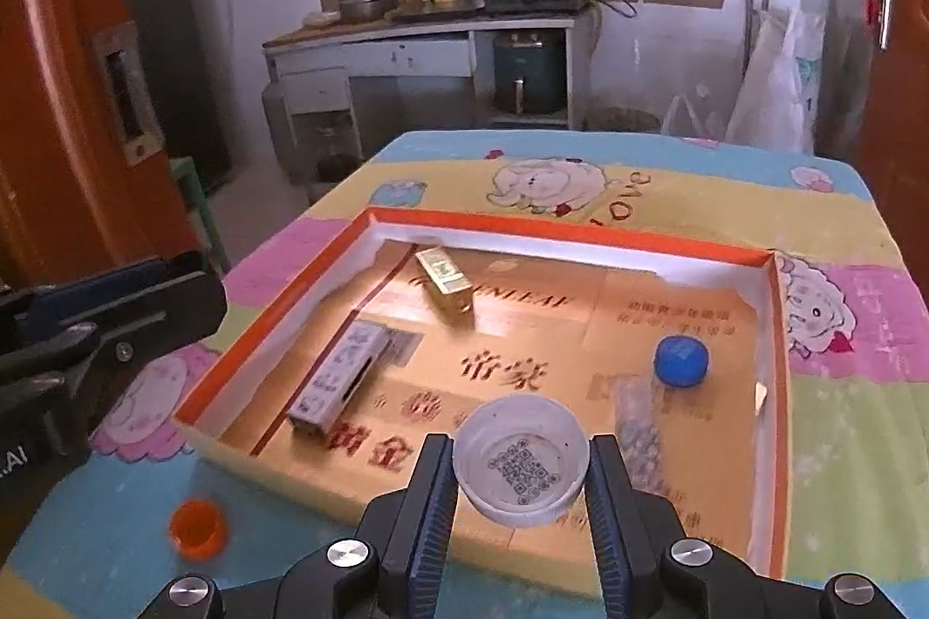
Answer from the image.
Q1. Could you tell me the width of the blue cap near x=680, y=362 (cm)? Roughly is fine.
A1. Close to 3 cm.

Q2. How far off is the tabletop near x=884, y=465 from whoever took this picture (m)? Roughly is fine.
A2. Approximately 0.23 m.

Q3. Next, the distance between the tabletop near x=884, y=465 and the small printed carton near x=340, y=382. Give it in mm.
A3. Close to 296 mm.

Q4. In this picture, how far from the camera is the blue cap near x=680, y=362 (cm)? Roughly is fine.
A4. Somewhere near 28 cm.

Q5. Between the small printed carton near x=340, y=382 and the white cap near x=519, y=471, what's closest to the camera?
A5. The nearer one is the white cap.

